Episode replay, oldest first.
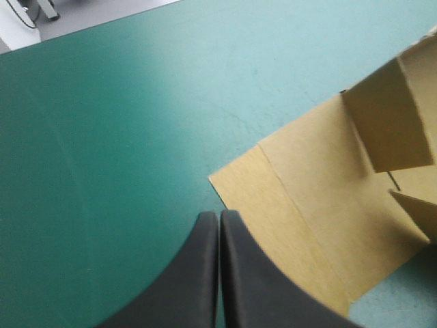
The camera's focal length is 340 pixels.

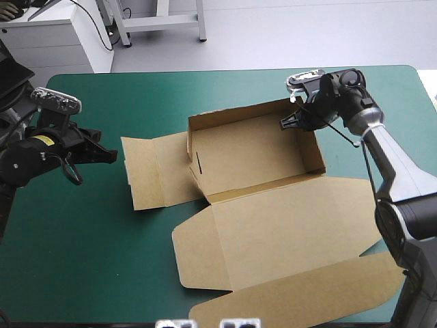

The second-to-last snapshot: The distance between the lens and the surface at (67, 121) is 46 centimeters.
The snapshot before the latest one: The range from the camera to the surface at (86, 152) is 43 centimeters.
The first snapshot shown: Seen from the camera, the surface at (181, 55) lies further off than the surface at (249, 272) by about 43 centimeters.
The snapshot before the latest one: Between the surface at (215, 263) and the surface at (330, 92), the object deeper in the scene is the surface at (330, 92).
